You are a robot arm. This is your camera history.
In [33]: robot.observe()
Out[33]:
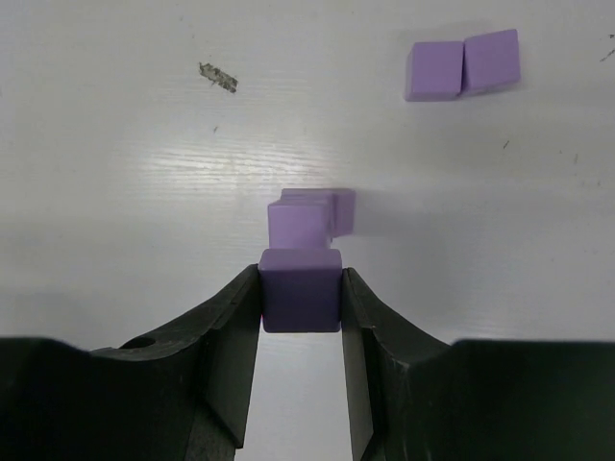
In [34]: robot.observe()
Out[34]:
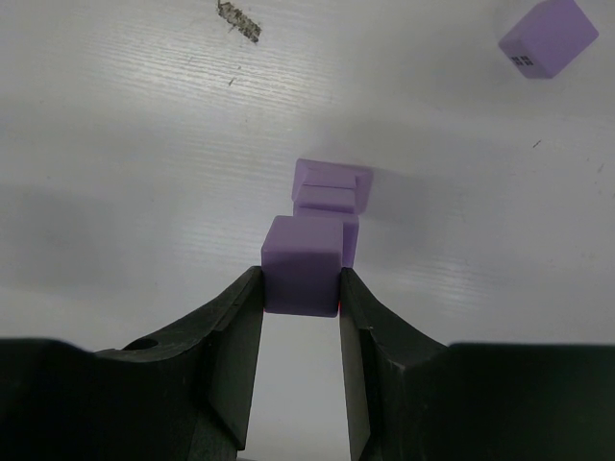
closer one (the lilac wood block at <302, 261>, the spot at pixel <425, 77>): the lilac wood block at <302, 261>
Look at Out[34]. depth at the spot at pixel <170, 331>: 8.4 cm
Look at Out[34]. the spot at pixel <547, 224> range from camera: 26.4 cm
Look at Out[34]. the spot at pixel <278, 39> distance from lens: 23.3 cm
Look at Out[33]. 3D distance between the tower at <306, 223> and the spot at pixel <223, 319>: 9.5 cm
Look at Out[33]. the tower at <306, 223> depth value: 18.1 cm
